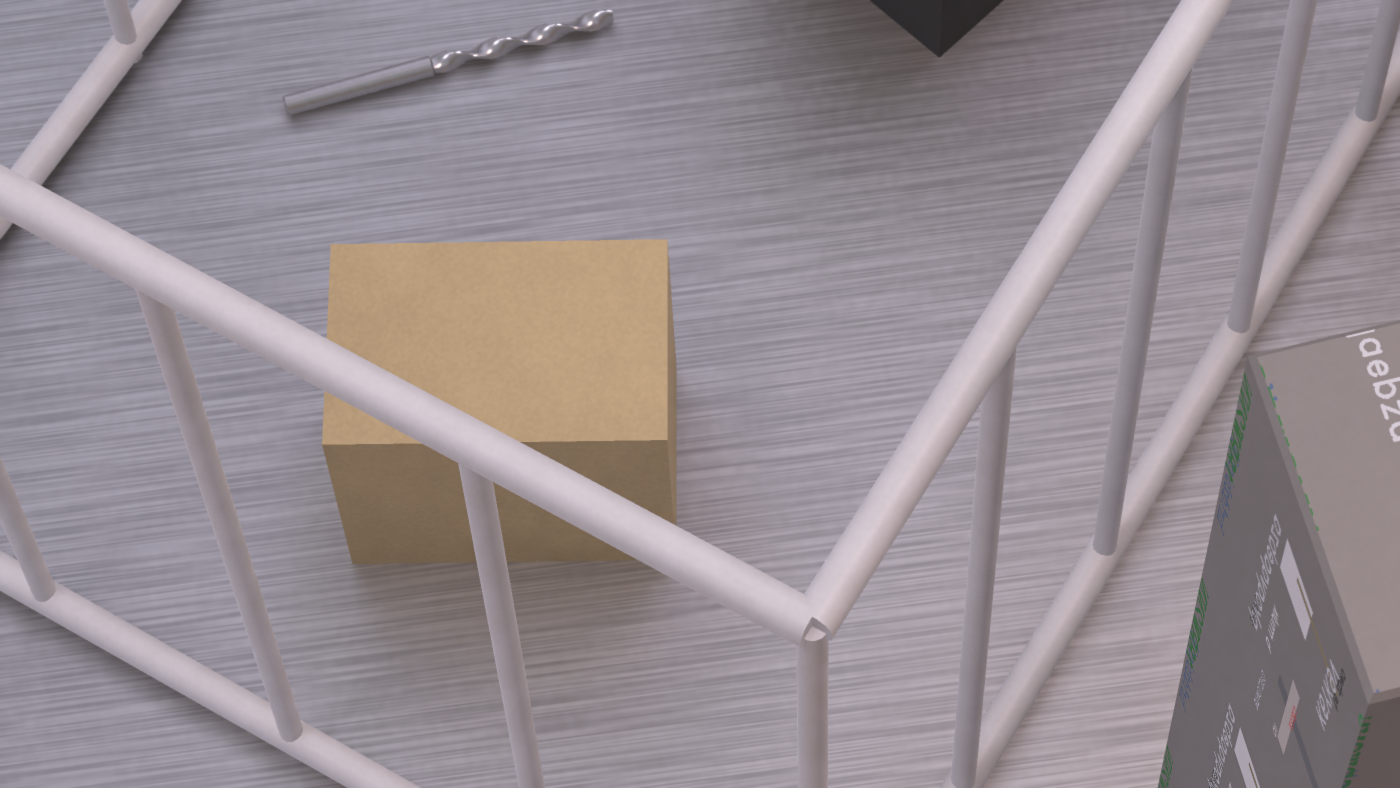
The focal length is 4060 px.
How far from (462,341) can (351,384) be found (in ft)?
0.44

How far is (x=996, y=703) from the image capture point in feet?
2.05

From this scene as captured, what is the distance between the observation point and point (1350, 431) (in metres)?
0.45

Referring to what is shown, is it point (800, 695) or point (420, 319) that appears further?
point (420, 319)

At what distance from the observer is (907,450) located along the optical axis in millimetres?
474

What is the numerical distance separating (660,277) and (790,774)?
0.08 m

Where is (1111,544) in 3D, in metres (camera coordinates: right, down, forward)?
(0.064, 0.023, 0.632)

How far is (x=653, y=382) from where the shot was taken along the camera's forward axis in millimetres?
609

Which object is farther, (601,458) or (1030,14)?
(1030,14)

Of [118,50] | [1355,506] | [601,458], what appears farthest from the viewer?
[118,50]

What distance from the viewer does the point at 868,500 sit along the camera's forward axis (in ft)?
1.55

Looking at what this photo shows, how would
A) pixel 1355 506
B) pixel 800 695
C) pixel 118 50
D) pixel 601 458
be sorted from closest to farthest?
pixel 1355 506, pixel 800 695, pixel 601 458, pixel 118 50

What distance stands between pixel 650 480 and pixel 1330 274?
0.407 ft

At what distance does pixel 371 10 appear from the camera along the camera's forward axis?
691 millimetres

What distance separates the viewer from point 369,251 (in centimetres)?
62.0

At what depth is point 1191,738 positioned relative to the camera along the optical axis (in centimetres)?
54.6

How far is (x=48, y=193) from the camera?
0.49 metres

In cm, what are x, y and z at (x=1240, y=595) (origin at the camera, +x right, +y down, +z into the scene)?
(6.6, 2.4, 49.3)

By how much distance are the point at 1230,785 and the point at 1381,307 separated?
15.5 centimetres

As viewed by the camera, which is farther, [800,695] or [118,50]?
[118,50]

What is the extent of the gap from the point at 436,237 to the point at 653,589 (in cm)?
7.3

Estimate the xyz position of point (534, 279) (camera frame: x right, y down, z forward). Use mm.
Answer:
(-25, -17, 617)

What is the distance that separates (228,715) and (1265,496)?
21.7 cm
